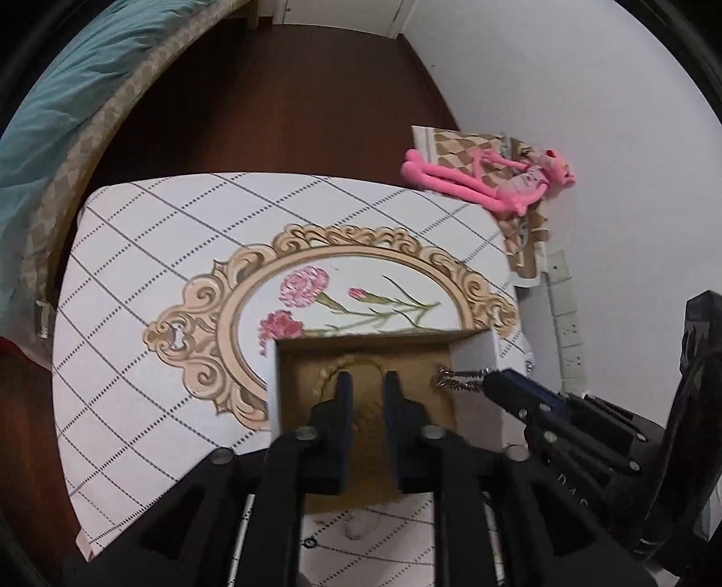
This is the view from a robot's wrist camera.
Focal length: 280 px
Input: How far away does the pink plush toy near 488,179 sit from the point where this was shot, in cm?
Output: I'd estimate 71.3 centimetres.
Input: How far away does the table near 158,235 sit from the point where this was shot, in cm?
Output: I'd estimate 22.2 centimetres.
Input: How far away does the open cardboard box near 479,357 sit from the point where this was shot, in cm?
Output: I'd estimate 23.3 centimetres.
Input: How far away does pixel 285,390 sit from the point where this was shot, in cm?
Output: I'd estimate 22.3 centimetres.
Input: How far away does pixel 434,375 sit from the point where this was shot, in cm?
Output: I'd estimate 26.4 centimetres.
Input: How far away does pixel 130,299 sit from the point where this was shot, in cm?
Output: I'd estimate 19.9 centimetres.
